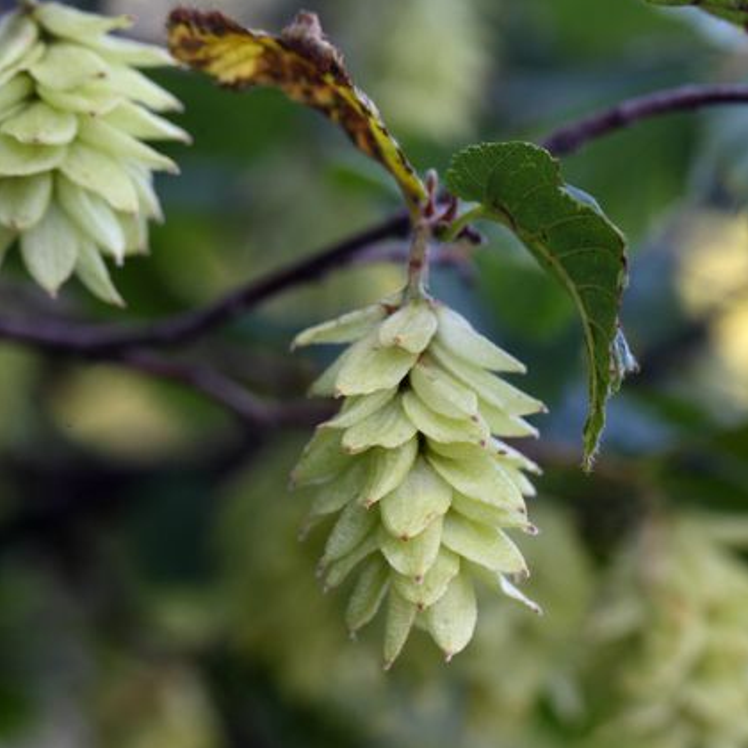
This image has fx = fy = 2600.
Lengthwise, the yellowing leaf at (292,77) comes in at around thirty-six millimetres.
